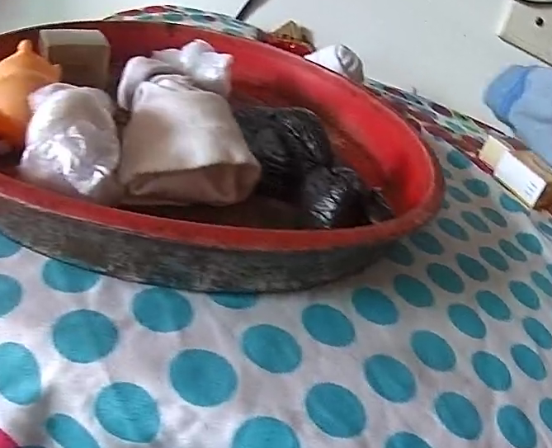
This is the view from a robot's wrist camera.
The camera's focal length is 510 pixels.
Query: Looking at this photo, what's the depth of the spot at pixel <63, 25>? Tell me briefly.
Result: The z-distance from the camera to the spot at pixel <63, 25> is 15 inches.
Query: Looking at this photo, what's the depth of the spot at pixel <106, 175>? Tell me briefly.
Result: The z-distance from the camera to the spot at pixel <106, 175> is 8 inches.
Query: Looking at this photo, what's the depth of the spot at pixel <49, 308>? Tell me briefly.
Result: The z-distance from the camera to the spot at pixel <49, 308> is 7 inches.
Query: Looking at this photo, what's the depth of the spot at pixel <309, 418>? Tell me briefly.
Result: The z-distance from the camera to the spot at pixel <309, 418> is 7 inches.
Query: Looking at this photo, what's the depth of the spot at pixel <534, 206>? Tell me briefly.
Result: The z-distance from the camera to the spot at pixel <534, 206> is 17 inches.
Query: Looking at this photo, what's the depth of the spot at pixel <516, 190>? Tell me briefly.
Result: The z-distance from the camera to the spot at pixel <516, 190> is 17 inches.
